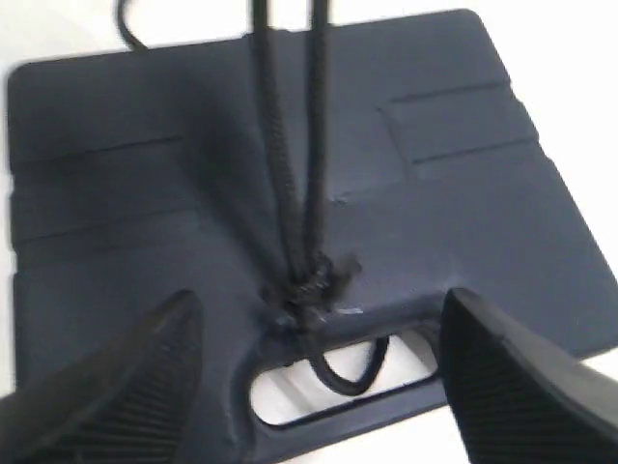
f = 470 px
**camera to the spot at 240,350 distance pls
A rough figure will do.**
Around 20 cm

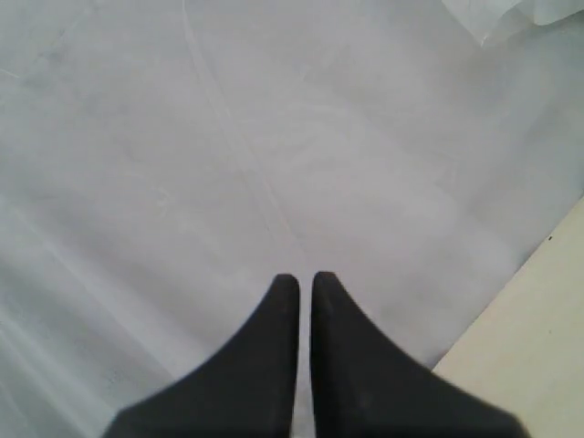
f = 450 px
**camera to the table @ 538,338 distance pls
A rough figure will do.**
Around 51 cm

